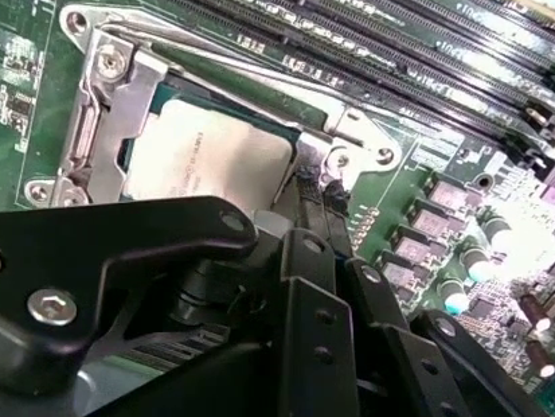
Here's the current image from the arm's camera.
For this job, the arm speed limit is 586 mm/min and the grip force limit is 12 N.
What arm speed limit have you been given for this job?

586 mm/min

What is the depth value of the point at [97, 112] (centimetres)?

15.2 centimetres

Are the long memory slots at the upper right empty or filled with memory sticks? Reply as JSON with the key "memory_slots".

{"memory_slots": "empty"}

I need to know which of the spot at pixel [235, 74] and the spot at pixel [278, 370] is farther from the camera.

the spot at pixel [235, 74]

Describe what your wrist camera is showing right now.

I'm looking down at a green computer motherboard with a square silver-topped processor in a metal socket. Long dark memory slots run across the top right, with small electronic components below them at the right. My black jointed fingers fill much of the lower part of the view.

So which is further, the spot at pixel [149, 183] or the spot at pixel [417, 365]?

the spot at pixel [149, 183]

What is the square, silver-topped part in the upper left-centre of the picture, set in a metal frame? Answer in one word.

Processor

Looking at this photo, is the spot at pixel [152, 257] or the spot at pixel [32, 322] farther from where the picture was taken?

the spot at pixel [152, 257]

